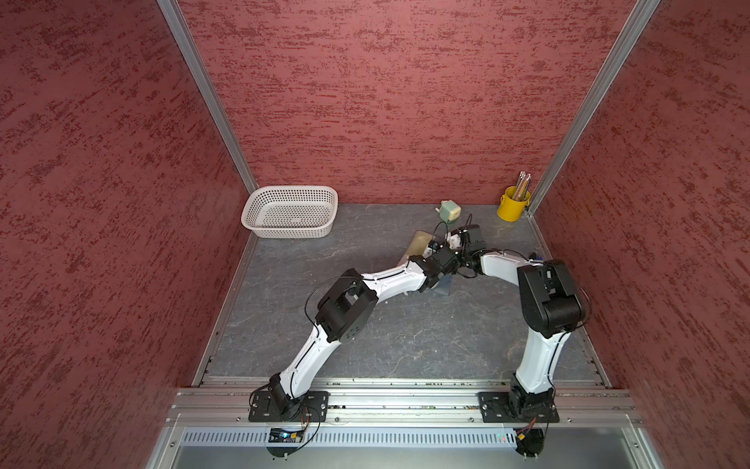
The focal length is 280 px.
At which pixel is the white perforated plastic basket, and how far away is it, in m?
(304, 210), 1.211 m
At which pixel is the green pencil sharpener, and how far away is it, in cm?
(449, 211), 112.6 cm
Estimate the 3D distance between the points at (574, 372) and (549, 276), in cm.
44.4
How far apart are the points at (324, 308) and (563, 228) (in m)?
0.949
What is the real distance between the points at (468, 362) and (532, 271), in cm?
41.8
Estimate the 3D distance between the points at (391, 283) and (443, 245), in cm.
24.5
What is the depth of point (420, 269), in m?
0.698
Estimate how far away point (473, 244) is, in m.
0.815
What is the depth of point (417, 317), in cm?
92.1
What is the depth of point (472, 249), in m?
0.819
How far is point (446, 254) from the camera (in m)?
0.779
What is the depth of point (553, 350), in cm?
57.2
